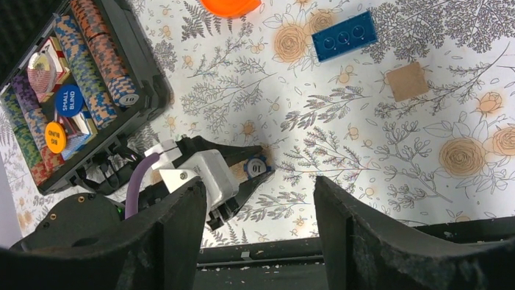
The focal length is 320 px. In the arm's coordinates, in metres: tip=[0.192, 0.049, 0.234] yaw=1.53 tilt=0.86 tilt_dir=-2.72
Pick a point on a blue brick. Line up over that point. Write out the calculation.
Blue brick: pixel (350, 35)
Spot straight below the gripper: (357, 133)
Error right in the image ≈ -0.008 m
Error up in the image ≈ 0.105 m
Image right, in the arm's axes = (cos(yaw), sin(yaw)) = (cos(1.53), sin(1.53)) = (0.041, 0.999)
Image up, in the arm's axes = (-sin(yaw), cos(yaw)) = (-0.999, 0.041)
Move = error right × image right + error up × image up = -0.008 × (0.041, 0.999) + 0.105 × (-0.999, 0.041) = (-0.105, -0.004) m
Target = tip + move = (0.192, 0.049) + (-0.105, -0.004) = (0.087, 0.045) m
Length of the move = √((-0.105)² + (-0.004)²) = 0.105 m
Already lined up (within 0.02 m)? 0.105 ≥ 0.02, so no
